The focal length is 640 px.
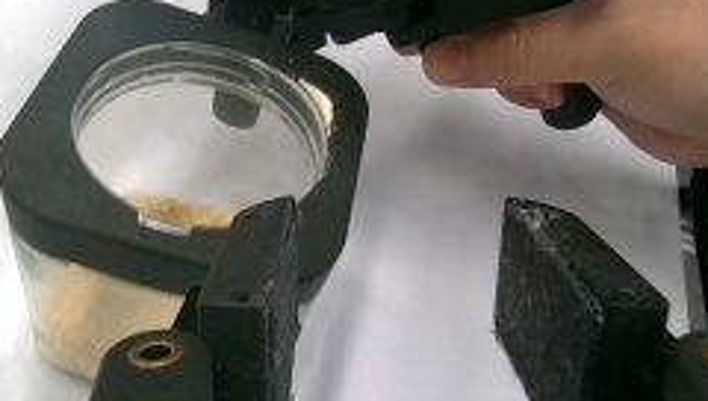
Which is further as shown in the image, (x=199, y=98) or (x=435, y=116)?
(x=435, y=116)

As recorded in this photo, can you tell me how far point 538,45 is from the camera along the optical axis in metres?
0.202

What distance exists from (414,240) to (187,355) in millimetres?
184

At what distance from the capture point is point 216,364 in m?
0.074

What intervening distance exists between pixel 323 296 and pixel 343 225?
87mm

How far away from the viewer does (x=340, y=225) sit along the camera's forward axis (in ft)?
0.456

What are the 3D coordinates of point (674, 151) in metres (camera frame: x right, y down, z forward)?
(0.115, -0.017, 0.234)

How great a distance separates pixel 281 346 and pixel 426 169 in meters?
0.196

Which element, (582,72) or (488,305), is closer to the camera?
(582,72)

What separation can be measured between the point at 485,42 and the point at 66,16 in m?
0.175

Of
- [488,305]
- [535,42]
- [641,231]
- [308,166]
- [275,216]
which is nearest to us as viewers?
[275,216]

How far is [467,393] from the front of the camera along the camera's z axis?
21.4cm

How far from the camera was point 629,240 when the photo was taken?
284 millimetres

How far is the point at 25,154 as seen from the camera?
12.4 cm

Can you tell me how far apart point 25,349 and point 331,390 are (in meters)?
0.093

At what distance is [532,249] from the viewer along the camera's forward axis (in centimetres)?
9.3

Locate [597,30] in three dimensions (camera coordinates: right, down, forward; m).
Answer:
(0.073, -0.051, 0.198)

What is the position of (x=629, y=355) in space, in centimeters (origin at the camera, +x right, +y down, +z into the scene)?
(3.3, 1.8, 7.6)

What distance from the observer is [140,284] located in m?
0.120

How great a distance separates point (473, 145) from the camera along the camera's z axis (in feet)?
0.955

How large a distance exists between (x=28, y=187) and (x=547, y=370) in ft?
0.324

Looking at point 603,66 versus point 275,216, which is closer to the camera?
point 275,216

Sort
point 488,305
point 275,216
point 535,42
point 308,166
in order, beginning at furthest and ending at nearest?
point 488,305 > point 535,42 > point 308,166 > point 275,216
